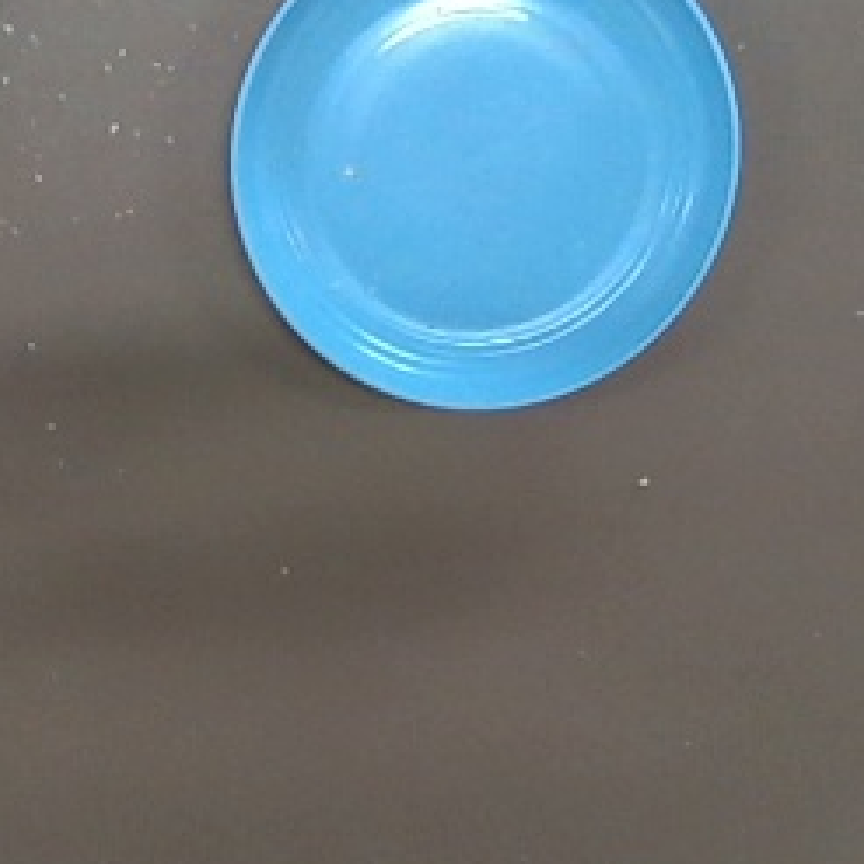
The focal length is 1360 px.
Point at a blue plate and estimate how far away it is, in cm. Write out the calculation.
Position in the image: (487, 120)
Opposite edges: (232, 153), (736, 153)
Apparent size = 736 − 232 = 504 px
True size ≈ 19.7 cm
Depth = focal length × true size ÷ apparent size = 1360 × 19.7 ÷ 504 = 53.2 cm
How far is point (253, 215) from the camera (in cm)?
53.4
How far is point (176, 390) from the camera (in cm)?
57.4
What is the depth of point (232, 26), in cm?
53.5
